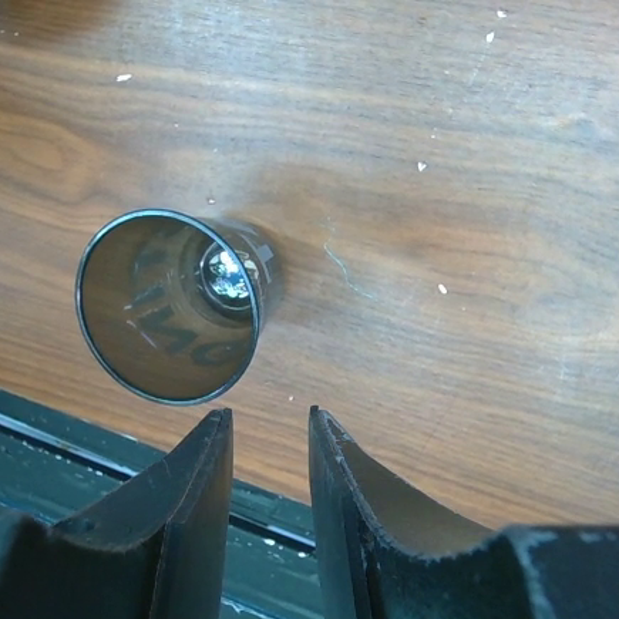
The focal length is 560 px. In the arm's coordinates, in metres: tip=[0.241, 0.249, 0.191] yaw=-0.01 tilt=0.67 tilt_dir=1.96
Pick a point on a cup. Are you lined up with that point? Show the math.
Cup: at (178, 291)
Where the gripper would land, going straight down: (365, 300)
Error right in the picture ≈ -0.092 m
Error up in the picture ≈ 0.008 m
Picture right, in the arm's axes = (cos(yaw), sin(yaw)) = (cos(-0.01), sin(-0.01)) = (1.000, -0.010)
Picture up, in the arm's axes = (-sin(yaw), cos(yaw)) = (0.010, 1.000)
Move = error right * picture right + error up * picture up = -0.092 * (1.000, -0.010) + 0.008 * (0.010, 1.000) = (-0.092, 0.009) m
New position = tip + move = (0.241, 0.249) + (-0.092, 0.009) = (0.149, 0.258) m
Distance to move = sqrt((-0.092)^2 + 0.009^2) = 0.092 m
Lined up (within 0.02 m)? 0.092 >= 0.02, so no
